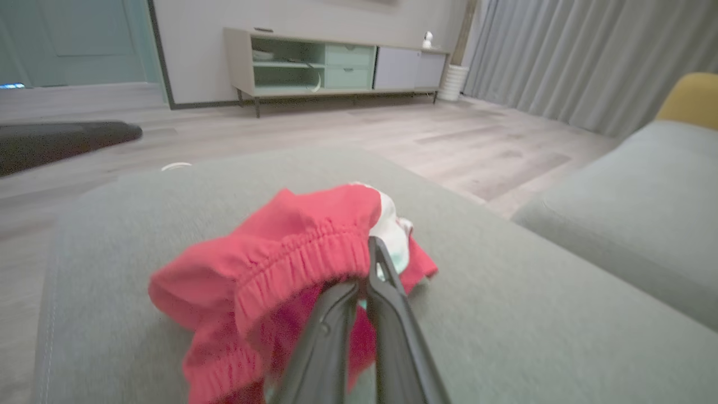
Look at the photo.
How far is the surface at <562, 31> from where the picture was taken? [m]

I'd estimate 2.801 metres.

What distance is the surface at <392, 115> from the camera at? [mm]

Roughly 2377 millimetres from the viewpoint.

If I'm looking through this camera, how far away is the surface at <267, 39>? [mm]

Its depth is about 1816 millimetres.

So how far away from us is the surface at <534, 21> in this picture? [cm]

It's roughly 294.8 centimetres from the lens.

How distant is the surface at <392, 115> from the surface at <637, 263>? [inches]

It's about 87.1 inches.

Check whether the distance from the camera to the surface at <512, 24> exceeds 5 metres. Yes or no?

no

